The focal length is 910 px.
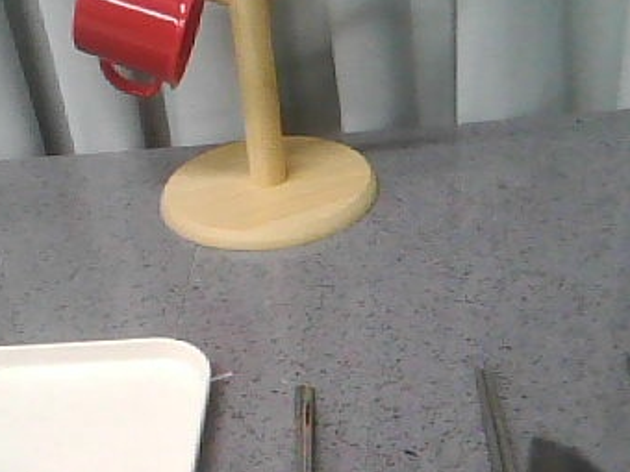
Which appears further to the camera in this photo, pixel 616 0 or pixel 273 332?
pixel 616 0

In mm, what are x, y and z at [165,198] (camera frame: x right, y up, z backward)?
(-102, 25, -618)

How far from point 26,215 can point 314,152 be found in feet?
0.68

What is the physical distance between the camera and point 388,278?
52.9cm

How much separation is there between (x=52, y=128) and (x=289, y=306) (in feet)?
1.09

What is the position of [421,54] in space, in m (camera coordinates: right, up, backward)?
(0.080, 0.137, -0.706)

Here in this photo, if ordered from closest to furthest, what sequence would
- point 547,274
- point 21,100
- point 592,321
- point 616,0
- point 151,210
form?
point 592,321, point 547,274, point 151,210, point 616,0, point 21,100

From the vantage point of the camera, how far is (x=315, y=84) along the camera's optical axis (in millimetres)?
725

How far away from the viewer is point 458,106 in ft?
2.35

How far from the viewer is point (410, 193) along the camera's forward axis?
2.019 ft

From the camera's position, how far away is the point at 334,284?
528mm

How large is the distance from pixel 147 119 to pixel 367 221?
0.24 meters

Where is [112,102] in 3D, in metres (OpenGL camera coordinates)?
(-0.160, 0.105, -0.721)

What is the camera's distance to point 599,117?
2.276ft

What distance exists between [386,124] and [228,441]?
0.36 m

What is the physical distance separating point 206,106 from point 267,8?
0.17 metres

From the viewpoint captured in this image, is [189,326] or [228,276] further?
[228,276]

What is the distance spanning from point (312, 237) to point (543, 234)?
14.0 cm

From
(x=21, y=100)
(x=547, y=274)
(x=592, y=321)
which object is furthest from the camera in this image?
(x=21, y=100)

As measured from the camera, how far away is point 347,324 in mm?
493

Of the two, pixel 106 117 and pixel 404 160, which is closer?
pixel 404 160

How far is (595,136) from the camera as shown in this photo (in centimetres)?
66.7

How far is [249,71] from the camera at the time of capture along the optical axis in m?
0.59
